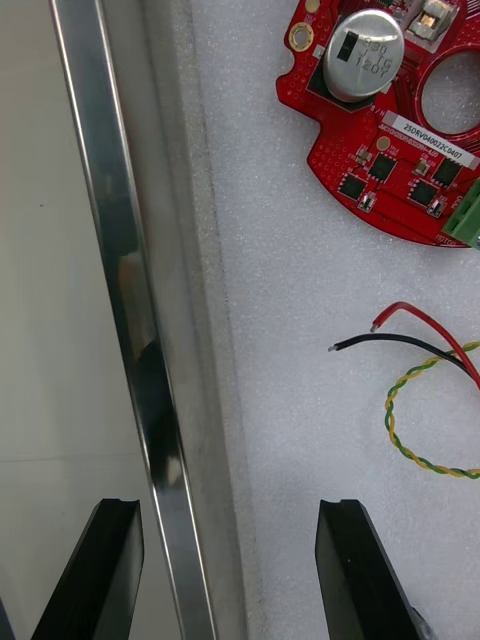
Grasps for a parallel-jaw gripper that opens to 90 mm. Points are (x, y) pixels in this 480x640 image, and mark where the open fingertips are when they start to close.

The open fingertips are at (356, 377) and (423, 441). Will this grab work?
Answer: No

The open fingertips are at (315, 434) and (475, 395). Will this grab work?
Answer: Yes

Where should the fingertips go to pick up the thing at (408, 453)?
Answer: [[328, 432], [460, 402]]

